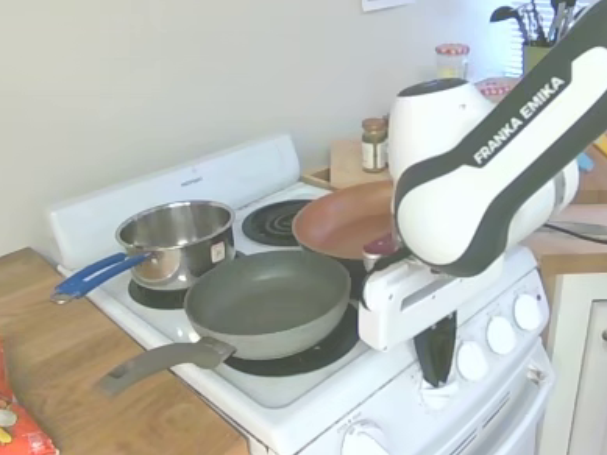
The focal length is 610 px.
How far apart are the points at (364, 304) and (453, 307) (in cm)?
11.6
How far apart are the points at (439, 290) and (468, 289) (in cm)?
5.1
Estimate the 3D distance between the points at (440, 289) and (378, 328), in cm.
8.9
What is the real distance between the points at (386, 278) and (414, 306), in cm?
4.9
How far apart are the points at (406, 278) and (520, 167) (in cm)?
21.7
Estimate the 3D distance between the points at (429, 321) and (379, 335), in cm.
7.2
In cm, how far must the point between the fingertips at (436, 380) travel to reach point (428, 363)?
3.6
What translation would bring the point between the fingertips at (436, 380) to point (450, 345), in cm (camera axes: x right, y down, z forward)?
1.1, -4.7, -2.0
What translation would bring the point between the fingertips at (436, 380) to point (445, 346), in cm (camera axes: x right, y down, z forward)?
0.5, -4.6, -2.5
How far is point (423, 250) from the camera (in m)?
0.480
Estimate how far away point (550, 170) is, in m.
0.407
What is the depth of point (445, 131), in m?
0.555
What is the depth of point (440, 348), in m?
0.678
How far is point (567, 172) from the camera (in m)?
0.512
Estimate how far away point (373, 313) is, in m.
0.599
